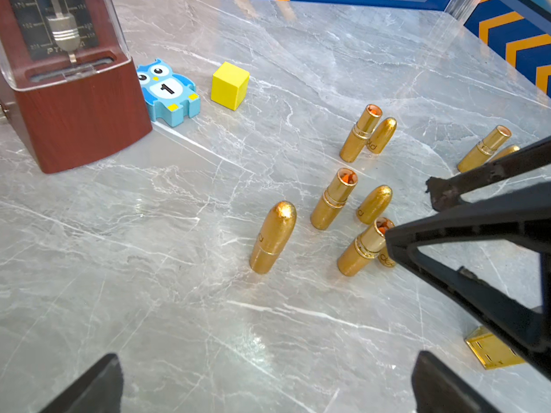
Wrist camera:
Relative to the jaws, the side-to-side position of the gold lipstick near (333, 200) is 1.9 in to the right.
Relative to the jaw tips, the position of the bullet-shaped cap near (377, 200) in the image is higher.
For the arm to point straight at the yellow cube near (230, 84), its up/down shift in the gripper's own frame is 1.9 in up.
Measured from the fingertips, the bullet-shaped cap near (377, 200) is 7.6 in away.
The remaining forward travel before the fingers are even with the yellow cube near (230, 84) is 10.0 in.
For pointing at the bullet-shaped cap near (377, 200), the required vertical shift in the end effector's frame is down.
